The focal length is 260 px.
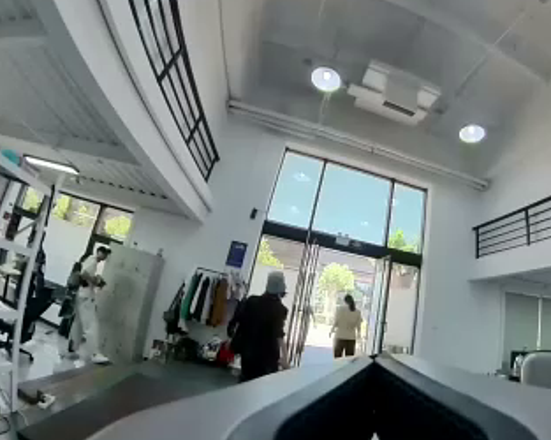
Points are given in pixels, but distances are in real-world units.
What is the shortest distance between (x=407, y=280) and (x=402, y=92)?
3.708 m

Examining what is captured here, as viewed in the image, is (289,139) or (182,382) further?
(289,139)

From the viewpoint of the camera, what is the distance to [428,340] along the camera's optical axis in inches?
166.19

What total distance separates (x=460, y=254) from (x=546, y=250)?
79.20 inches

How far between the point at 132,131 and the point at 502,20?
5.319 meters

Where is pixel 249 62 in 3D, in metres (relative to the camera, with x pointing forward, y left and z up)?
(4.738, 0.632, 2.906)

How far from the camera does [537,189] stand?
3.198 meters

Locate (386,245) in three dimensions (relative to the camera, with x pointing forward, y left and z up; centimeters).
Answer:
(512.5, -225.9, -53.7)

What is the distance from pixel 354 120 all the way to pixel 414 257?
10.680 feet

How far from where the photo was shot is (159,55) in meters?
2.629

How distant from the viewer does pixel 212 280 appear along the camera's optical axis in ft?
14.242

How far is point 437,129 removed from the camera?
5.099 m

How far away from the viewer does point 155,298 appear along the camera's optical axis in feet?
14.832

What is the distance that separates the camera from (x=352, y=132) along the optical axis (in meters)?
5.225

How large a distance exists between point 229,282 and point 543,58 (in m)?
6.789

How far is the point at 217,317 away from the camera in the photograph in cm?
408.7

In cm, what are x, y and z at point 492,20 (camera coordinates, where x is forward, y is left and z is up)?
(271.2, -316.2, 340.7)

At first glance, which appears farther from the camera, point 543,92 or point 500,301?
point 500,301

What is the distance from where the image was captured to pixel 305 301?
4823 millimetres

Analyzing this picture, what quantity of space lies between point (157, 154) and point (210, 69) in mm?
1915
